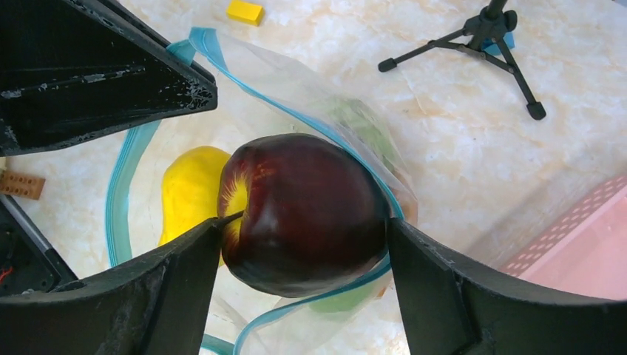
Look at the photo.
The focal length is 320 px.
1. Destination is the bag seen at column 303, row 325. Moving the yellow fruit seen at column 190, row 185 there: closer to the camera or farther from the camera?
farther
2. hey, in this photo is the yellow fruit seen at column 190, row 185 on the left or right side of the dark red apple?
left
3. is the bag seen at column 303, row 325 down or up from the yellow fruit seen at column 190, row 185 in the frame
down
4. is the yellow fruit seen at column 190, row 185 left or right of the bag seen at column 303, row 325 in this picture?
left
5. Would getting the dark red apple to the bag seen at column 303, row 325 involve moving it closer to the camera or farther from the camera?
farther
